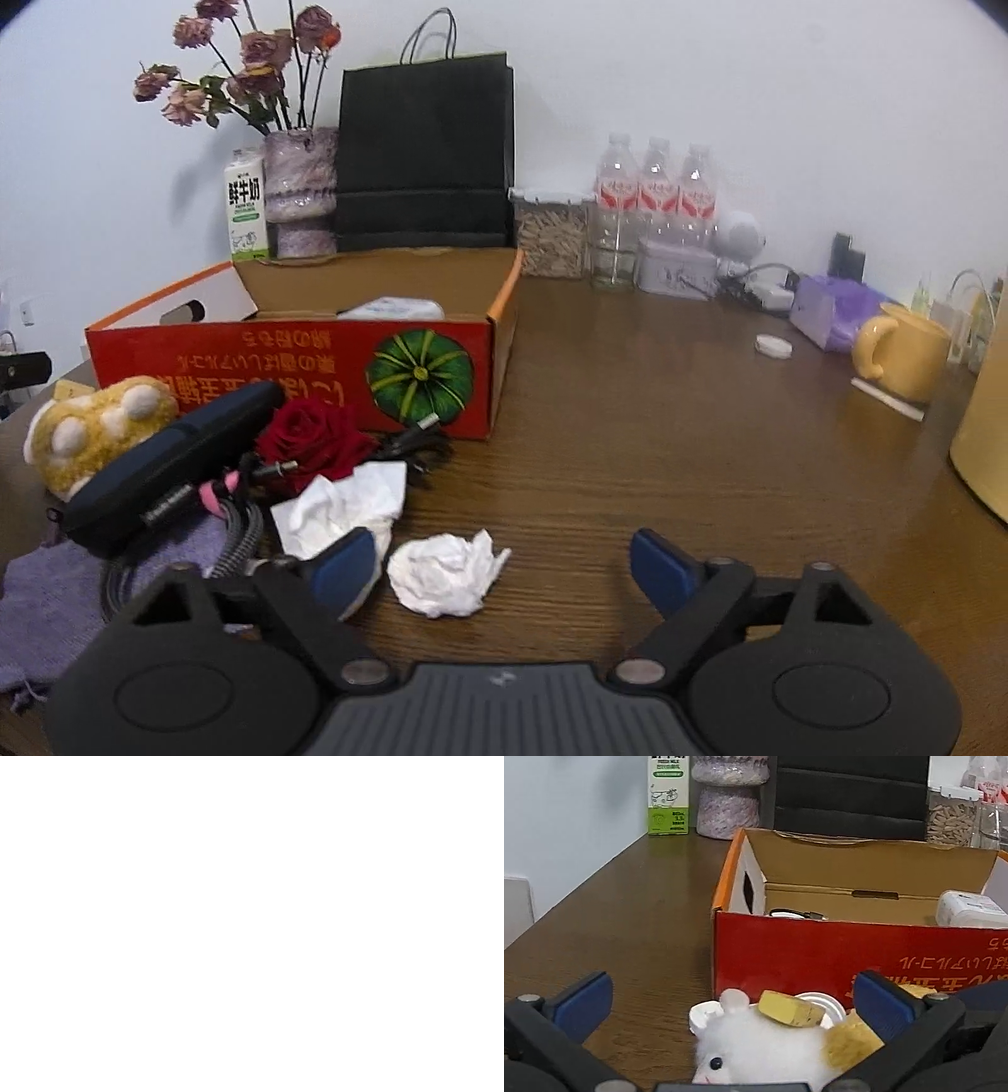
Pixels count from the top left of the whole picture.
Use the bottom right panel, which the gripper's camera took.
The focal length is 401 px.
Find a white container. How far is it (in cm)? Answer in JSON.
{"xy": [975, 911], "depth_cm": 30.6}
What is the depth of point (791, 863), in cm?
45.4
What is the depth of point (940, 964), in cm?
23.0
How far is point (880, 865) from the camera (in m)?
0.44
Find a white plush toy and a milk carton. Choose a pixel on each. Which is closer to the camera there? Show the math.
White plush toy: pixel (759, 1048), depth ≈ 16.4 cm
Milk carton: pixel (669, 769), depth ≈ 66.5 cm
Compare the depths: 16.4 < 66.5
Answer: white plush toy
